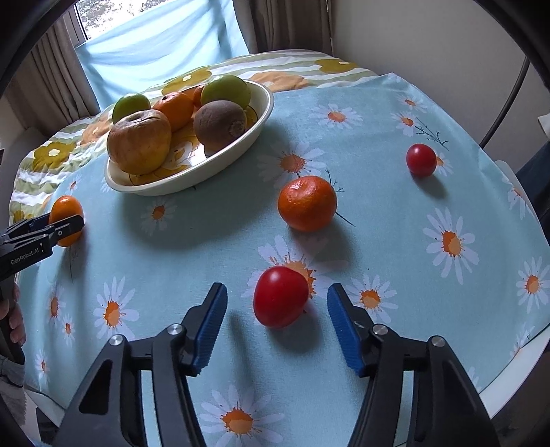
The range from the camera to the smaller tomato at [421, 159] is 5.7 inches.
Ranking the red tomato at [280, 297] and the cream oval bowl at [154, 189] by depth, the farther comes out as the cream oval bowl.
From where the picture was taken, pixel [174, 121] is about 7.9 inches away.
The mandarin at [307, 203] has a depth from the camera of 4.9 inches.
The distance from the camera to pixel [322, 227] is 5.2 inches.
